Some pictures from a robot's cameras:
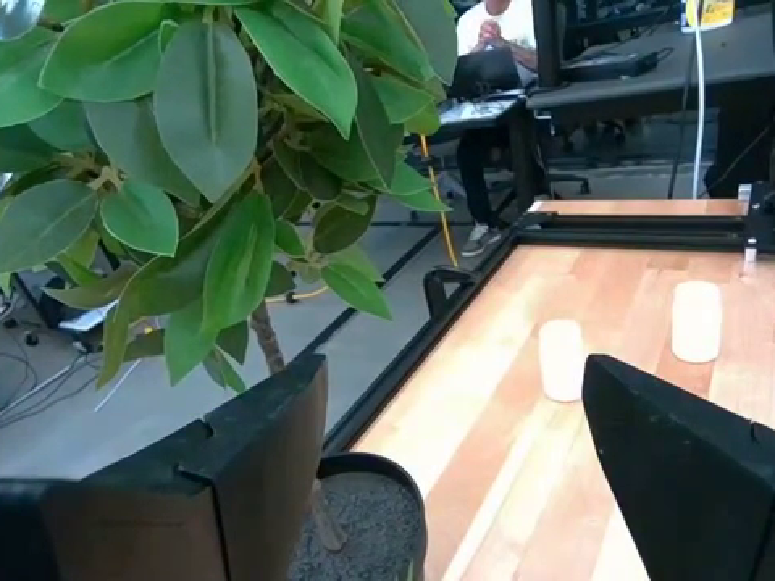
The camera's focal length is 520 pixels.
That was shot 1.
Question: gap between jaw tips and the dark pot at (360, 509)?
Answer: around 266 mm

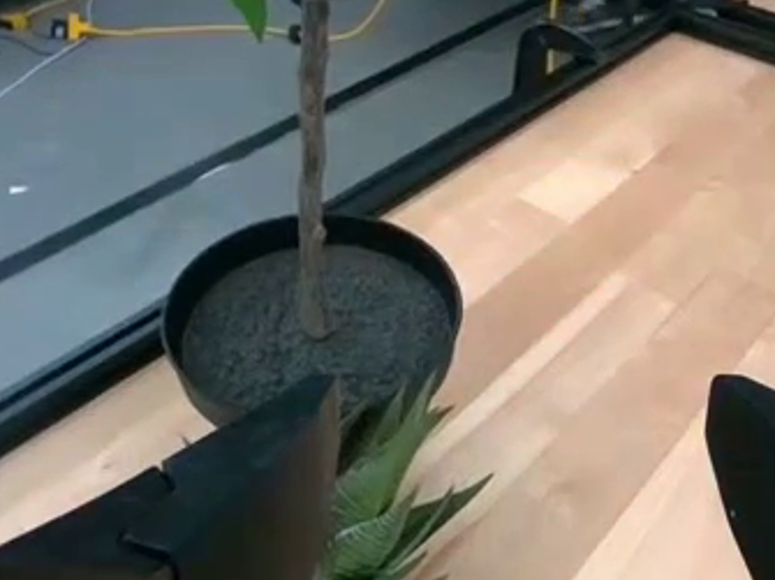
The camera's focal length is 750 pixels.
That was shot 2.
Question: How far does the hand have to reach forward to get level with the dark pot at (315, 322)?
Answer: around 186 mm

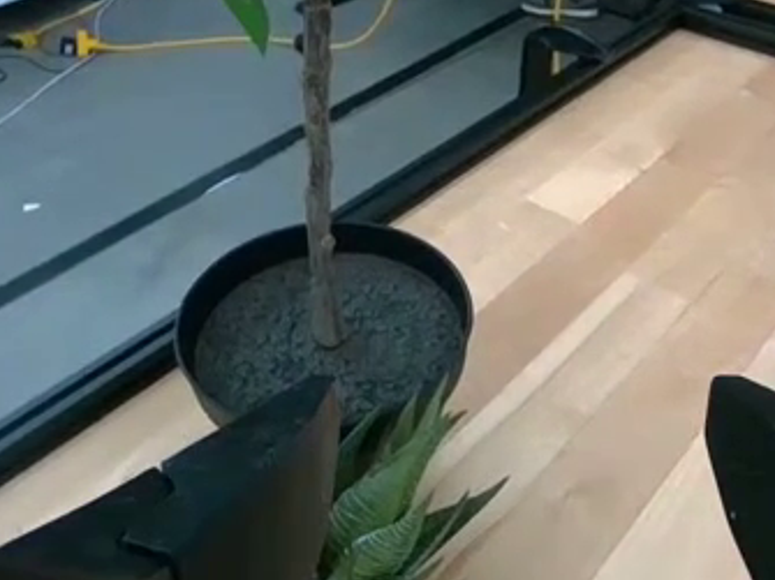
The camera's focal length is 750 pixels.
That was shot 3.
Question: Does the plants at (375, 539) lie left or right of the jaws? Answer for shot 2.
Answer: left

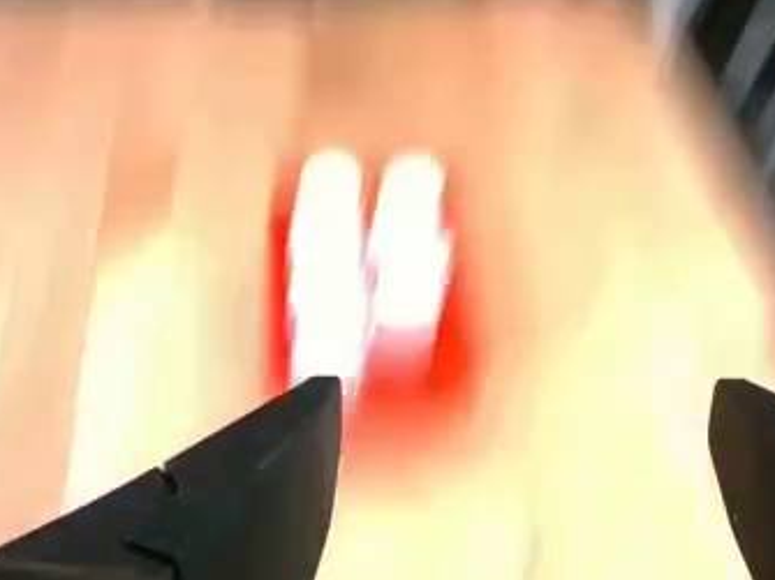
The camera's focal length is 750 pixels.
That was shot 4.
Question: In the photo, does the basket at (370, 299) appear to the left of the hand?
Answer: yep

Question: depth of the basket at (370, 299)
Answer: around 452 mm

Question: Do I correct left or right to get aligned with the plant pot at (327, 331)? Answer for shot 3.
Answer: left

